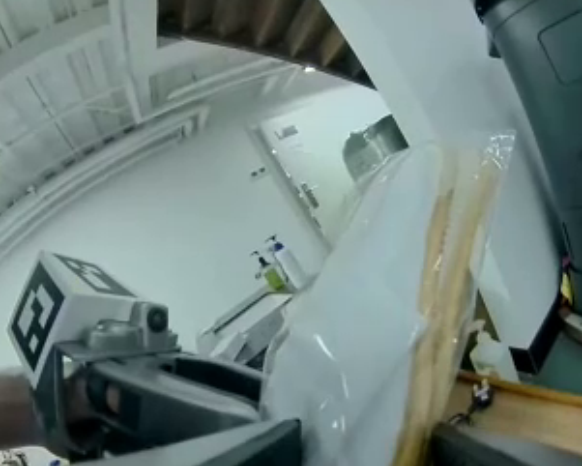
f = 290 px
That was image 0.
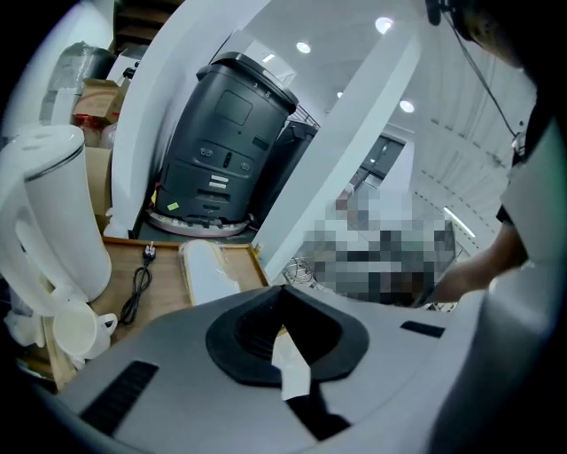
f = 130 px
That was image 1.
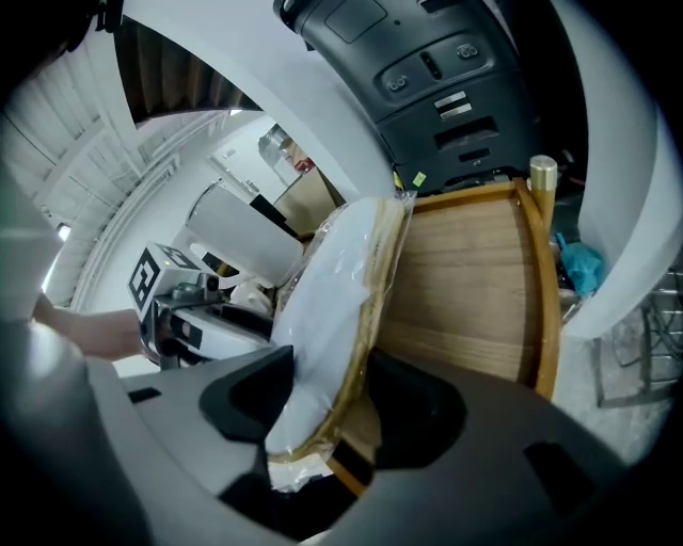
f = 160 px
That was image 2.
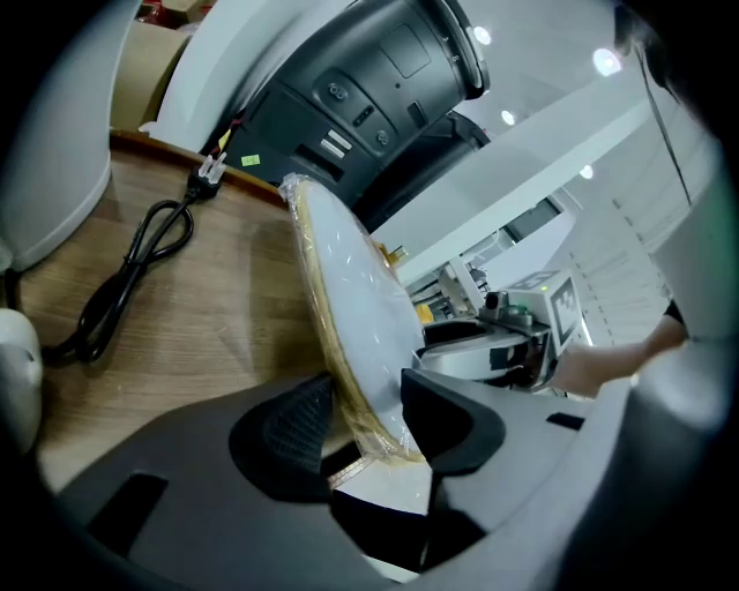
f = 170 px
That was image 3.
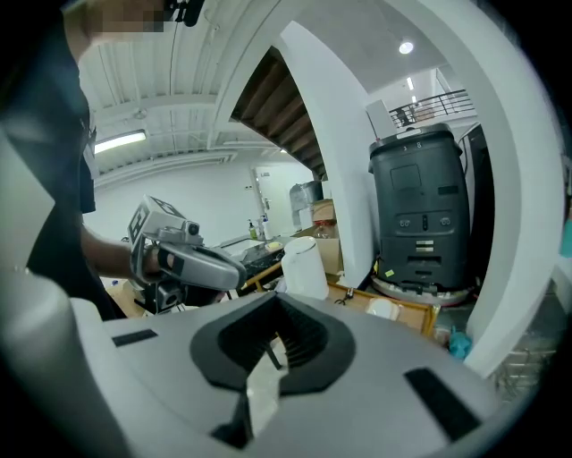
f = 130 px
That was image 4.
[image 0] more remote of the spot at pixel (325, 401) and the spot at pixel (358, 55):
The spot at pixel (358, 55)
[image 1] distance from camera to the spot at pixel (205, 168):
60 cm
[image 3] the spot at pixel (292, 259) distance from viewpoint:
17 cm
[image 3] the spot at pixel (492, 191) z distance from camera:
47 cm
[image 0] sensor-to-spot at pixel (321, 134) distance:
377 cm
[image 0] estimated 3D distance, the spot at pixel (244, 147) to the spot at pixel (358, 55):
296 cm
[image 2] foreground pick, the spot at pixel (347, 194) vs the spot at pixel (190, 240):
The spot at pixel (190, 240)
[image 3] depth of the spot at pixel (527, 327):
12 cm
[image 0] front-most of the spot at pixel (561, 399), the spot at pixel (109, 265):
The spot at pixel (561, 399)
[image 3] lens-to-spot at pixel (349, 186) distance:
67 cm
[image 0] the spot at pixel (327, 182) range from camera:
365 cm
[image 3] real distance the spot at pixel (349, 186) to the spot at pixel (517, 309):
73 cm
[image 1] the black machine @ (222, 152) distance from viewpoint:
60 cm
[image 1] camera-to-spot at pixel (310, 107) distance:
459 cm
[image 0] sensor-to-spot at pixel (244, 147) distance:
350 cm
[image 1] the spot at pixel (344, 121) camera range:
55 cm
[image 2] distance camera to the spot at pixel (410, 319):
13 cm
